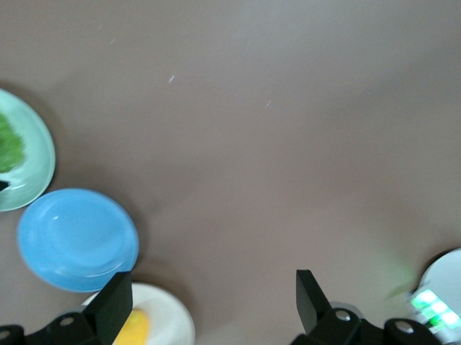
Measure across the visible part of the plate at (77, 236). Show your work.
Actual span ≈ 19.1 cm
Edges: (30, 269), (122, 208)
Apparent span = √((122 - 30)² + (269 - 208)²) = 110 px
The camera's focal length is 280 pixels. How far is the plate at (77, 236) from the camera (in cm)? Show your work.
Depth = focal length · actual span / apparent span = 280 · 19.1 / 110 = 48.6 cm
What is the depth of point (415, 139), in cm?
48.4
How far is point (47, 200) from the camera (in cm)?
46.4
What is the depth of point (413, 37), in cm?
43.7
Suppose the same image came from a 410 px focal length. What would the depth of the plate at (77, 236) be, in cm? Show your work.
Depth = focal length · actual span / apparent span = 410 · 19.1 / 110 = 71.2 cm
